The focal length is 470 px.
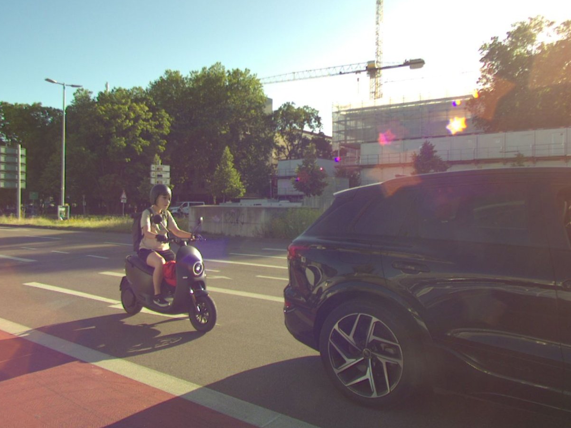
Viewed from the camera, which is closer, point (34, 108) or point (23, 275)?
point (23, 275)

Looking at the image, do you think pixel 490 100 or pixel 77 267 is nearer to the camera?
pixel 77 267

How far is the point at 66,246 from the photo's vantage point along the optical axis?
15.8 meters

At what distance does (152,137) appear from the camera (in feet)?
211

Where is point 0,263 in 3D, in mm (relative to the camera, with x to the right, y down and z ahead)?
(-7219, 1216, 11479)

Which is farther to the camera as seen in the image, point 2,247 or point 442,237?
point 2,247

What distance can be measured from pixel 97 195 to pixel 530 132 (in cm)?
5218

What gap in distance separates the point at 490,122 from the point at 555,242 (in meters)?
64.6

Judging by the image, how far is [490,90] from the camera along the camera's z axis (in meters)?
61.0

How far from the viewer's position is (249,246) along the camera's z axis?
48.7 ft

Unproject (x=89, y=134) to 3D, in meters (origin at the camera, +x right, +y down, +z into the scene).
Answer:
(-24.97, -9.84, 58.20)

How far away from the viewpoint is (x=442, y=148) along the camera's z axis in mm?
49866

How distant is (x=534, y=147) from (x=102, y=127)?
5185 centimetres

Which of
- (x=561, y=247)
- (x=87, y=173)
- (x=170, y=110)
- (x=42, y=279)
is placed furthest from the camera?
(x=170, y=110)

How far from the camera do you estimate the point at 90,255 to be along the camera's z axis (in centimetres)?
1317

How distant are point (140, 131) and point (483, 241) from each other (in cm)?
6182

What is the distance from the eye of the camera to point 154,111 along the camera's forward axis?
67.5m

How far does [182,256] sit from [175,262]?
474 millimetres

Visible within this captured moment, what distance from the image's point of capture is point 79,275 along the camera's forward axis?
30.6ft

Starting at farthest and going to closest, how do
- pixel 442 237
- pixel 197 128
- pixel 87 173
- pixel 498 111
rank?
pixel 197 128, pixel 498 111, pixel 87 173, pixel 442 237

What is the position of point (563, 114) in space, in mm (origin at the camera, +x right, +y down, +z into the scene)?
(27830, -9797, 49852)

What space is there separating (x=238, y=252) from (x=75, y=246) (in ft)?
19.8

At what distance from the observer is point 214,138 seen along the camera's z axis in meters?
72.8
